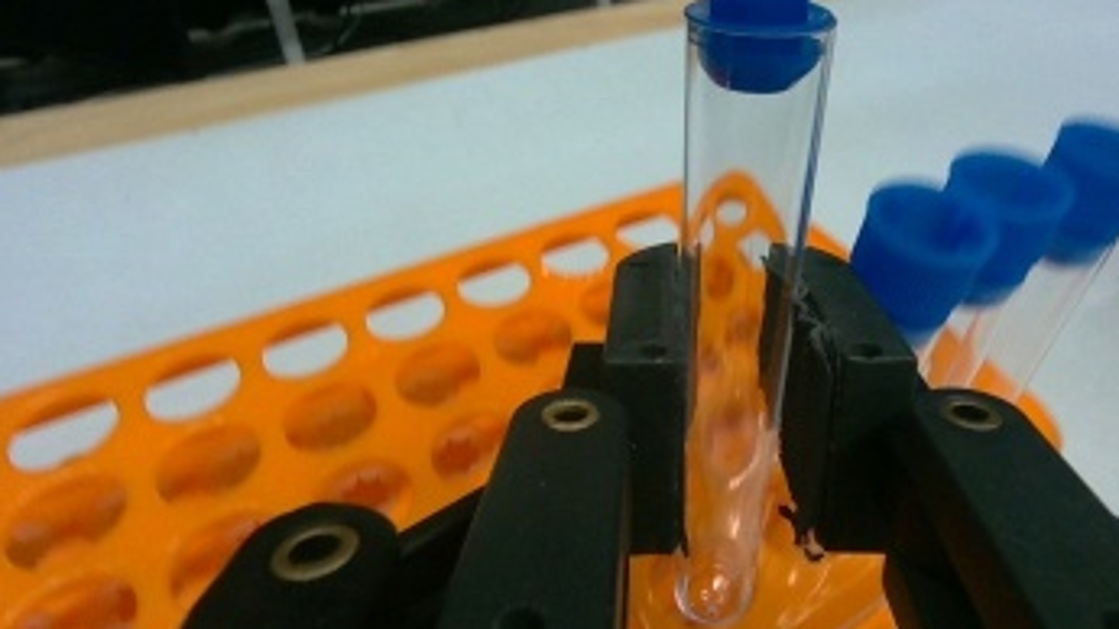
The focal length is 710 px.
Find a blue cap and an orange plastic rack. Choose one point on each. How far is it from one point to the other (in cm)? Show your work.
Blue cap: pixel (1023, 192), depth ≈ 9.5 cm
Orange plastic rack: pixel (338, 400), depth ≈ 14.9 cm
Offset in the image plane ≈ 12.3 cm
Depth offset = 14.9 − 9.5 = 5.4 cm
Total distance = √(offset in the image plane² + depth offset²) = √(12.3² + 5.4²) = 13.4 cm
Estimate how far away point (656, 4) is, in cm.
51.4
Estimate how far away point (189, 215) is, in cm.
26.7
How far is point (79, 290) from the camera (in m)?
0.233
